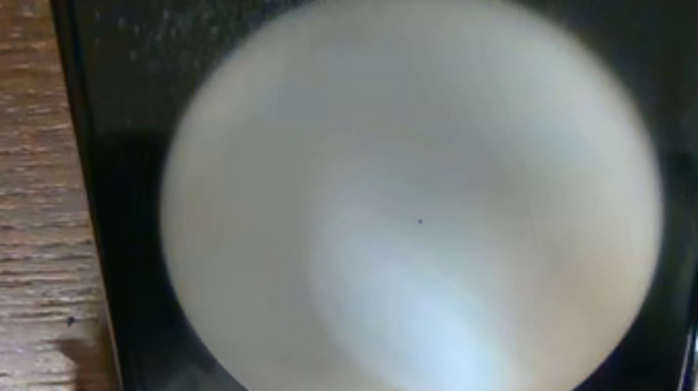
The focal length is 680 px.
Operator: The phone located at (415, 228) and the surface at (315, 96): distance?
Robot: 0.7 inches
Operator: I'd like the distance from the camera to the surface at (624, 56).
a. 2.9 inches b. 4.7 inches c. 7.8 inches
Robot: a.
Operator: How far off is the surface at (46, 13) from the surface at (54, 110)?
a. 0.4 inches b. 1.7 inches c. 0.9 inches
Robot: a.
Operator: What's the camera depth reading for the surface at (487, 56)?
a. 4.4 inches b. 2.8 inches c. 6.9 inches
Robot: b.
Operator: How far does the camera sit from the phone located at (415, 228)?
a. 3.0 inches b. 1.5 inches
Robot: a.
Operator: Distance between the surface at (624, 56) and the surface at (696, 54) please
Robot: 0.3 inches
